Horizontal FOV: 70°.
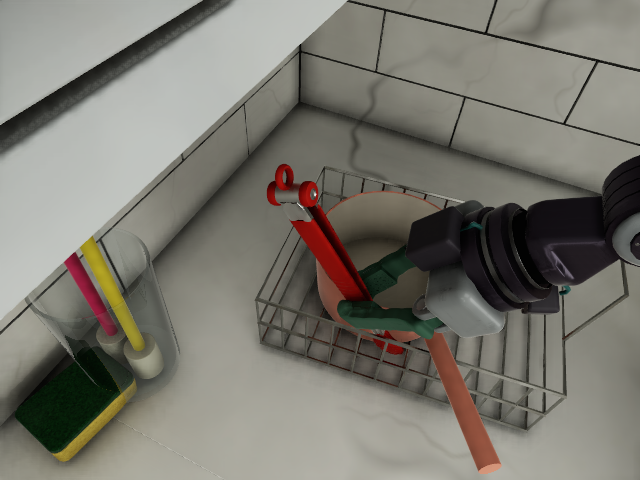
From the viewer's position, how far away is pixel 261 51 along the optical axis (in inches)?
4.44

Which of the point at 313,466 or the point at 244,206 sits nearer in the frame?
the point at 313,466

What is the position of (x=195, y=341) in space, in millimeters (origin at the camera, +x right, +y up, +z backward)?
(-145, -118, -532)

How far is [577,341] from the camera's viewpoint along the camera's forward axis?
555 millimetres

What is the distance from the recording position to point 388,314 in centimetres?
33.5

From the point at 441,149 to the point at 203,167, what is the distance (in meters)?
0.407

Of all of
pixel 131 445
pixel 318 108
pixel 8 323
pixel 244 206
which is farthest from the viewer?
pixel 318 108

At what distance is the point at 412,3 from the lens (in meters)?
0.656

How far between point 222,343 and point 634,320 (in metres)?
0.515

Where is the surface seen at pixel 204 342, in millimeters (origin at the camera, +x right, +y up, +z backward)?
(-135, -120, -532)

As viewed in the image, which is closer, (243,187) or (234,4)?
(234,4)

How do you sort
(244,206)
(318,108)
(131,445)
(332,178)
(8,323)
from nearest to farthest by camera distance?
(8,323) < (131,445) < (244,206) < (332,178) < (318,108)

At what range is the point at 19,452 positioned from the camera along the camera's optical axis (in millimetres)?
446

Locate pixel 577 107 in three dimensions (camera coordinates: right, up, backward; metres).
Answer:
(0.370, 0.191, -0.655)

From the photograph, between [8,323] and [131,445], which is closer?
[8,323]

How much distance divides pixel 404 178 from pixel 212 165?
0.302 metres

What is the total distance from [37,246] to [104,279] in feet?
1.080

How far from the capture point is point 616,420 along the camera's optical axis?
49.4 cm

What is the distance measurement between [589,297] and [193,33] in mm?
646

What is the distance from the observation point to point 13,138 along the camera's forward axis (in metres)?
0.063

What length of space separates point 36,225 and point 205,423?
452 millimetres

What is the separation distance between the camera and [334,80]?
79.9cm

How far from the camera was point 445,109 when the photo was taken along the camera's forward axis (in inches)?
29.37
